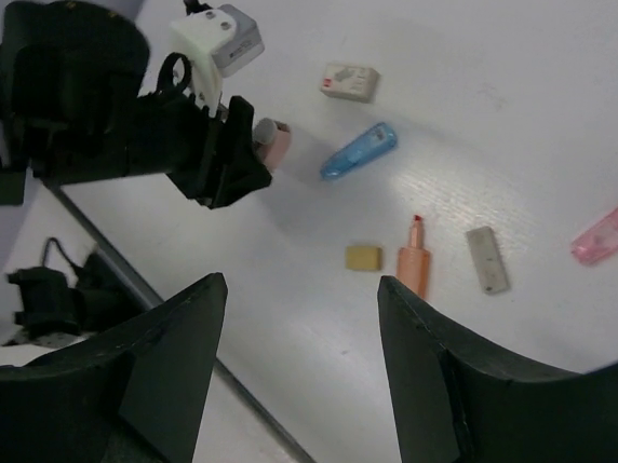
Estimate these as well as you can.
- Point (x=487, y=27) or point (x=170, y=328): which one is farther away from the camera?
- point (x=487, y=27)
- Point (x=156, y=461) or point (x=75, y=66): which one is farther away from the camera?
- point (x=75, y=66)
- Point (x=445, y=206) or point (x=166, y=242): which one is farther away from the camera?
- point (x=166, y=242)
